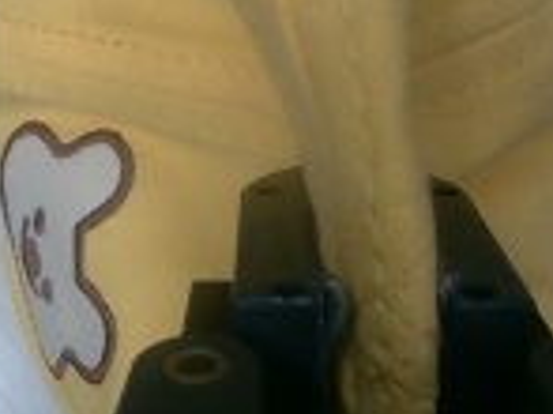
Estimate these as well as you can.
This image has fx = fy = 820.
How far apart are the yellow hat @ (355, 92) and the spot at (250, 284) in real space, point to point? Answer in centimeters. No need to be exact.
2 cm
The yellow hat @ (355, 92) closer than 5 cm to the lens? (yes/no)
no
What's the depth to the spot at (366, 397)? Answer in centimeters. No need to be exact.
8 cm
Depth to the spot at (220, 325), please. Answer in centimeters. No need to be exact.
8 cm
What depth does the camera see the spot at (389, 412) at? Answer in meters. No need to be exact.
0.08 m
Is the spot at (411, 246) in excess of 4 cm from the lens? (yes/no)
yes
